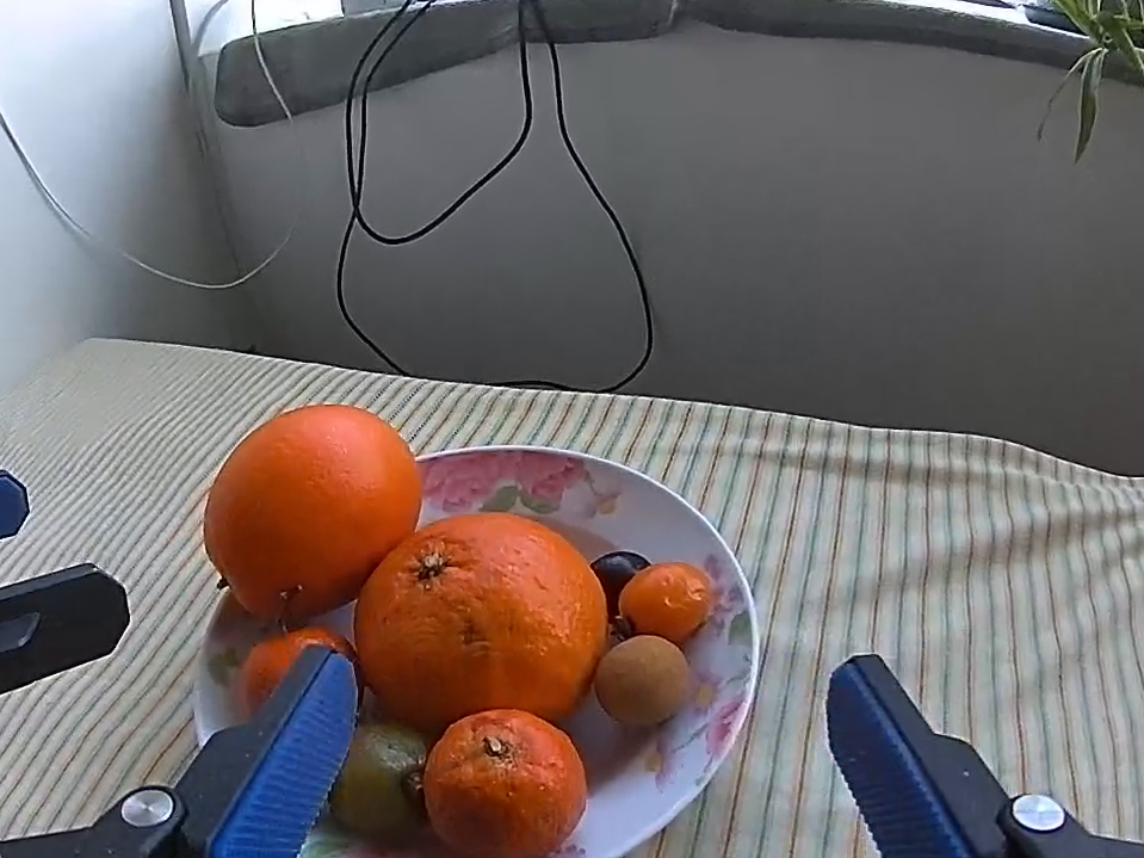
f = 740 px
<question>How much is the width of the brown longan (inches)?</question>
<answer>1.0</answer>
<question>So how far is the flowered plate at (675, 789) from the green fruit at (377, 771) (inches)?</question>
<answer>2.9</answer>
